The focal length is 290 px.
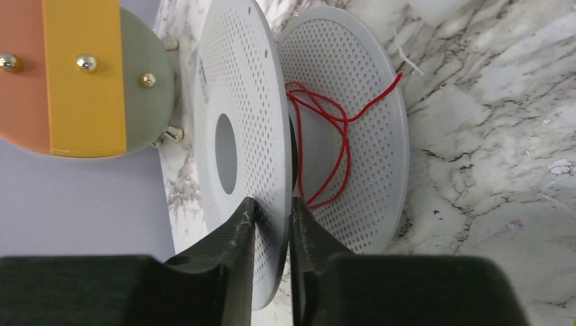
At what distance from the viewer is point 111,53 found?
38.2 cm

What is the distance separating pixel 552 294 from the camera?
0.439 feet

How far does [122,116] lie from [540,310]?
0.444 meters

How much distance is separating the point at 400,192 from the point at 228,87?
0.120 meters

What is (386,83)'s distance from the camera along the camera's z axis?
0.182 m

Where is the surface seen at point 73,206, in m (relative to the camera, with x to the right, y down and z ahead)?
(-0.399, 0.074, 0.534)

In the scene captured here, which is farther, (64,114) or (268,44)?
(64,114)

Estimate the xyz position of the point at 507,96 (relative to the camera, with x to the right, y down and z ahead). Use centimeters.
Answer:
(10.6, -3.4, 14.3)

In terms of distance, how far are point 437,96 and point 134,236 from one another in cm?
59.1

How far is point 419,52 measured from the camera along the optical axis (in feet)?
0.577

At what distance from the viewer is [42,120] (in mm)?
368

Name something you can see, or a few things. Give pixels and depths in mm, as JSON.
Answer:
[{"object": "spool", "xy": [237, 67], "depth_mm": 151}]

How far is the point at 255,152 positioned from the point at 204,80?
94 mm

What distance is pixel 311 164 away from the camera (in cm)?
23.6

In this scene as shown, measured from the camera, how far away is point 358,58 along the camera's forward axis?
19.6cm

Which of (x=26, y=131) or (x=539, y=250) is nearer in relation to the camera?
(x=539, y=250)

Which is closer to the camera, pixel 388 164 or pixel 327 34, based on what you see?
pixel 388 164

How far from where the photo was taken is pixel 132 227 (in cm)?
57.8
